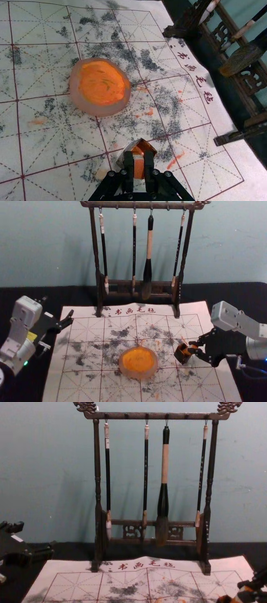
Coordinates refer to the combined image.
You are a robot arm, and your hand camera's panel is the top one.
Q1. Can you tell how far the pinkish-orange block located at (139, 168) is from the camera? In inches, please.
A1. 5.9in.

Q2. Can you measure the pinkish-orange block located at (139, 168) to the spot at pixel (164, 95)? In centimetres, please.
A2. It comes to 18.4cm.

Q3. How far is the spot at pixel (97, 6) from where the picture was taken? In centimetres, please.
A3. Looks like 38.5cm.

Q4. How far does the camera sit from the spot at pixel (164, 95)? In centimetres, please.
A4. Somewhere near 31.4cm.

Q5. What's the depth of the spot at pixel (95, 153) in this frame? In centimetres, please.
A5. 23.5cm or so.

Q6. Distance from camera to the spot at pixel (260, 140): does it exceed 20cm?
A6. yes

